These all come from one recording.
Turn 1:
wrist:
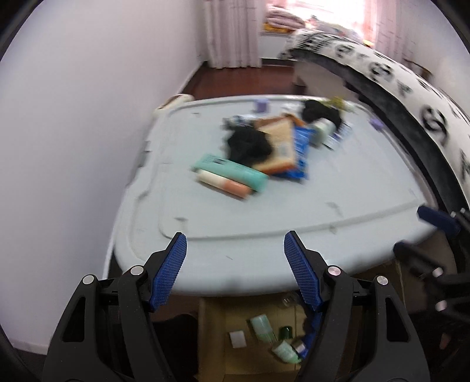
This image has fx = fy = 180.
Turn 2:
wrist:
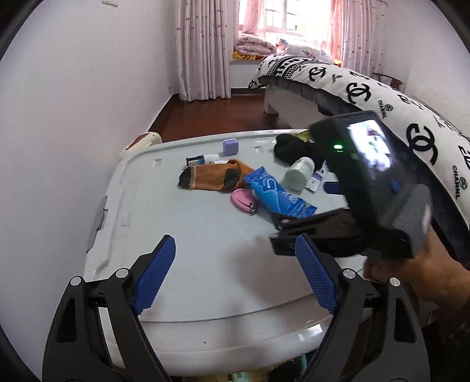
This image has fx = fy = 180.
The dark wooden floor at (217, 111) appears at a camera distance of 1661 millimeters.
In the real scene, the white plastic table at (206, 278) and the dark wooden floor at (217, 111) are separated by 1712 millimeters, point to point.
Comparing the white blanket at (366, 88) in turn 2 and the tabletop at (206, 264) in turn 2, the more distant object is the white blanket.
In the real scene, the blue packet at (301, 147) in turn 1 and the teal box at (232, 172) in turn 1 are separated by 130 millimeters, point to point.
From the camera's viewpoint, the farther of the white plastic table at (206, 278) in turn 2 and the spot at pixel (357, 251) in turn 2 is the white plastic table at (206, 278) in turn 2.
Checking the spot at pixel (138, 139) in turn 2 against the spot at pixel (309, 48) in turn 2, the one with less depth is the spot at pixel (138, 139) in turn 2.
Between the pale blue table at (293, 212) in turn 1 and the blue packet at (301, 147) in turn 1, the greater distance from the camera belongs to the blue packet.
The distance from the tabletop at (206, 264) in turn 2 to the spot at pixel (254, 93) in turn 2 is 2278 millimeters.
